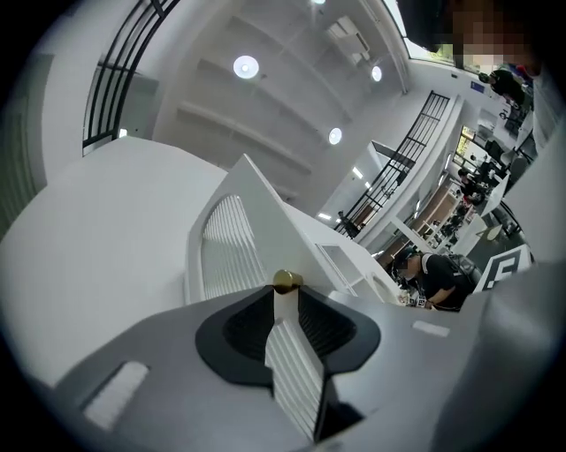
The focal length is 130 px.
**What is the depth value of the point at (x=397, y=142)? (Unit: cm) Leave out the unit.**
369.4

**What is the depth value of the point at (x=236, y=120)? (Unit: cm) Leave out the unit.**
312.9

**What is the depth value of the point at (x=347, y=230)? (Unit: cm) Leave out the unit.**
446.9

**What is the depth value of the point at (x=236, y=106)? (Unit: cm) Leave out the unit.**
287.2

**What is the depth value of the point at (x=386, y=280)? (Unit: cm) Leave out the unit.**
170.0

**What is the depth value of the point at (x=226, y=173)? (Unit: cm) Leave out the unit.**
152.6

